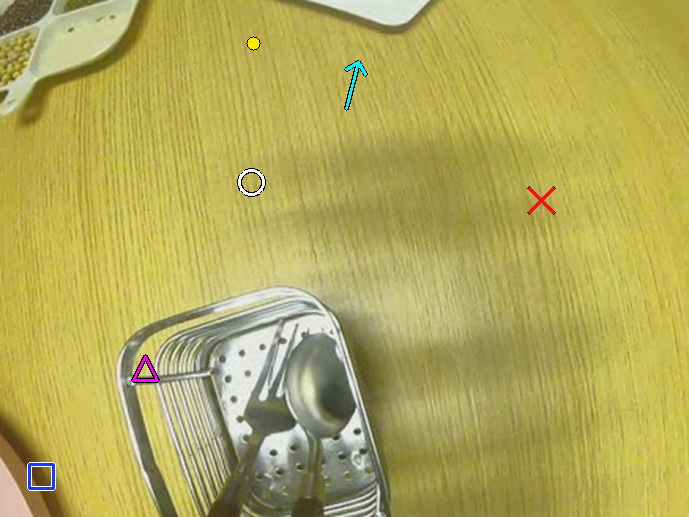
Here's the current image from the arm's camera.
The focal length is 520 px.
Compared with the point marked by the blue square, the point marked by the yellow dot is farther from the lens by 54 millimeters.
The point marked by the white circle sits 280 millimeters from the camera.
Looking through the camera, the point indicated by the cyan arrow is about 293 millimeters away.
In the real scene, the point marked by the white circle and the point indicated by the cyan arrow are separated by 107 millimeters, point to point.
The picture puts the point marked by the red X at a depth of 258 millimeters.
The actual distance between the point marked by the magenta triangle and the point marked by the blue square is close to 115 millimeters.
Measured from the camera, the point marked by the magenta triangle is 260 millimeters away.
